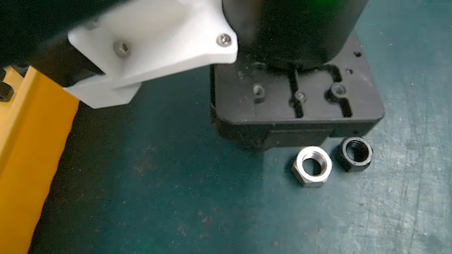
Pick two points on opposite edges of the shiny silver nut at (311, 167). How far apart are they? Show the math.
True size ≈ 2.7 cm
Edge pixels: (303, 185), (321, 148)
Size in the image = √((321 - 303)² + (185 - 148)²) = 41 px
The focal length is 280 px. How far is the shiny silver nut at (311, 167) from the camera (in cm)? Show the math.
Depth = focal length × true size / size in the image = 280 × 2.7 / 41 = 18.4 cm
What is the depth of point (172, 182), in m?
0.198
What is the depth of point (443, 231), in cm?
17.6
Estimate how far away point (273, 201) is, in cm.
18.9
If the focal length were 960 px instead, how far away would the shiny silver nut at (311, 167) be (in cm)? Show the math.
Depth = focal length × true size / size in the image = 960 × 2.7 / 41 = 63.2 cm
